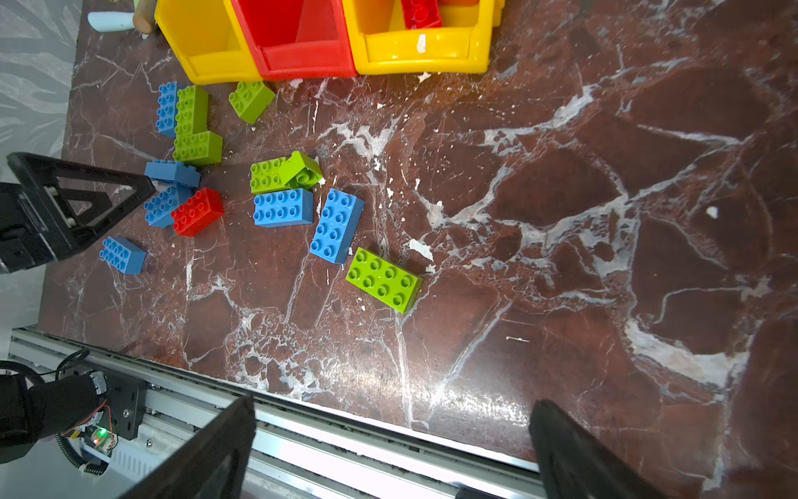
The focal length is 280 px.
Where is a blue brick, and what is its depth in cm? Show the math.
Location: (342, 210)
Opposite edges: (326, 259), (347, 194)
Apparent size = √((347 - 326)² + (259 - 194)²) = 68 px
Physical size ≈ 6.2 cm
Depth = focal length · physical size / apparent size = 280 · 6.2 / 68 = 25.5 cm
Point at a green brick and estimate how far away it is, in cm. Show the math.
Location: (389, 283)
Opposite edges: (351, 264), (415, 298)
Apparent size = √((415 - 351)² + (298 - 264)²) = 72 px
Physical size ≈ 6.7 cm
Depth = focal length · physical size / apparent size = 280 · 6.7 / 72 = 26.1 cm
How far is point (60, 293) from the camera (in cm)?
48.8
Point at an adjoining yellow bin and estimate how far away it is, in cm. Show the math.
Location: (389, 49)
Opposite edges: (349, 37), (491, 37)
Apparent size = 491 - 349 = 142 px
Physical size ≈ 11.8 cm
Depth = focal length · physical size / apparent size = 280 · 11.8 / 142 = 23.3 cm
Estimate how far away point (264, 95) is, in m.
0.335
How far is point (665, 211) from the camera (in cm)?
19.8
